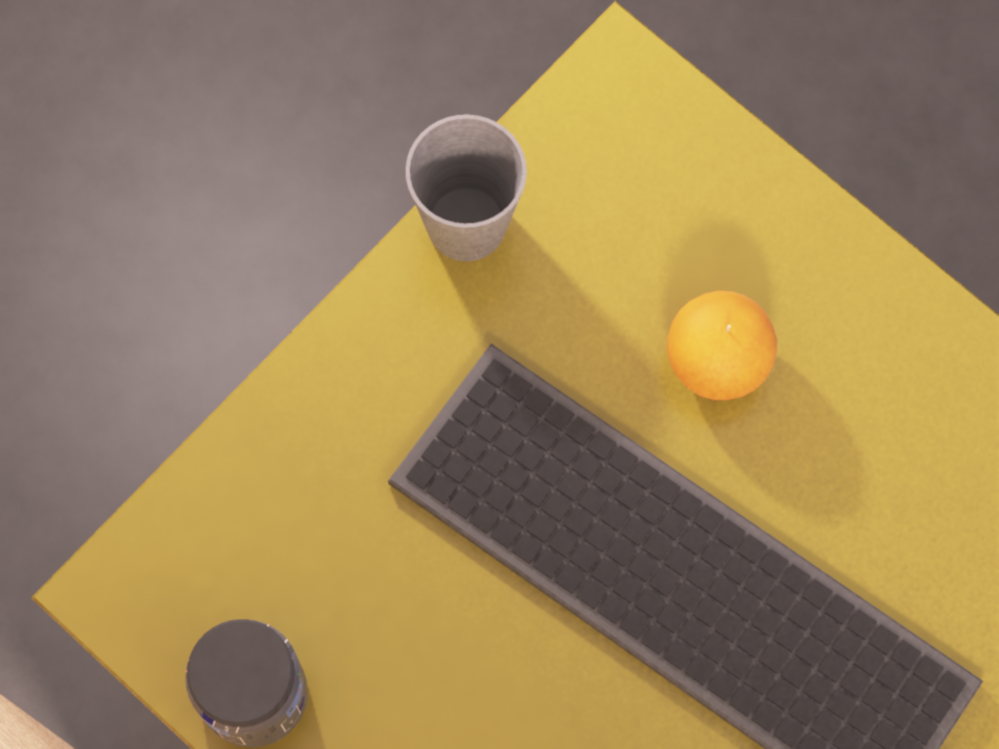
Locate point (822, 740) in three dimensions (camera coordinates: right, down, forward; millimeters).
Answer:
(230, 260, 1599)

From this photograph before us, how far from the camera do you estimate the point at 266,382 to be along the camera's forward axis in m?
1.683

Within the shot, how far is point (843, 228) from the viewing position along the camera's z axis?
1.724 metres

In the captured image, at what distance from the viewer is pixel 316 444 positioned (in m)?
1.670

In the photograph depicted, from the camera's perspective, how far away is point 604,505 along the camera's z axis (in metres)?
1.646

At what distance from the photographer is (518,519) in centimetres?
163.9

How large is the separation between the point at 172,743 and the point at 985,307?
3.545 ft

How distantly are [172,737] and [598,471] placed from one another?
90.3 centimetres

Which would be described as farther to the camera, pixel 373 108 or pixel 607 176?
pixel 373 108

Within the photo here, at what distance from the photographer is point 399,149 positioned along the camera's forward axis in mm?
2580

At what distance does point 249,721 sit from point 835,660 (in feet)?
1.384

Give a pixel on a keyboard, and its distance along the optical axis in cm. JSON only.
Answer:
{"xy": [674, 572], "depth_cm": 163.2}

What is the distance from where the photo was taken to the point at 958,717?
1606 millimetres

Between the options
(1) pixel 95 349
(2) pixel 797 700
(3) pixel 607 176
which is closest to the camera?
(2) pixel 797 700

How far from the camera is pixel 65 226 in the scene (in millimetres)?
2549

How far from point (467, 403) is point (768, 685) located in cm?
29.9

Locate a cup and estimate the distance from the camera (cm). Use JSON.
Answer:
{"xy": [465, 183], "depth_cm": 171.8}

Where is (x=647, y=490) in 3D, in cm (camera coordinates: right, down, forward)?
(10.8, 8.5, 164.9)

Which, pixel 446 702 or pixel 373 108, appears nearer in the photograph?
pixel 446 702
